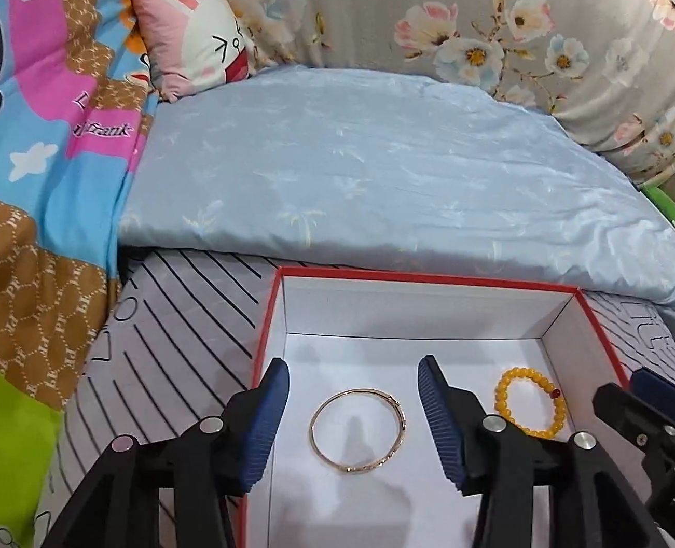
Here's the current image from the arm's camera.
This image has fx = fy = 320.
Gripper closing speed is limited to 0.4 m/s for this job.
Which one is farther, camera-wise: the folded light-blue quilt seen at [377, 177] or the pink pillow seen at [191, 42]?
The pink pillow sits farther back.
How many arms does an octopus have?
Eight
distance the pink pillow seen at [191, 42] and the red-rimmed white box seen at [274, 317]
Roughly 714 millimeters.
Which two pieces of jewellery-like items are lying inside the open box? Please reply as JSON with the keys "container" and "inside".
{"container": "open box", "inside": ["thin gold-coloured bangle", "yellow beaded bracelet"]}
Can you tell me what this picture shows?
A gripper reaches over an open white box with red edges that holds a thin gold-coloured bangle and a yellow beaded bracelet, set on a bed with patterned bedding.
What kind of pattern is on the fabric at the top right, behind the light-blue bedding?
A floral print
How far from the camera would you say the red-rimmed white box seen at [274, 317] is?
Estimated at 170 millimeters.
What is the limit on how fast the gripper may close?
0.4 m/s
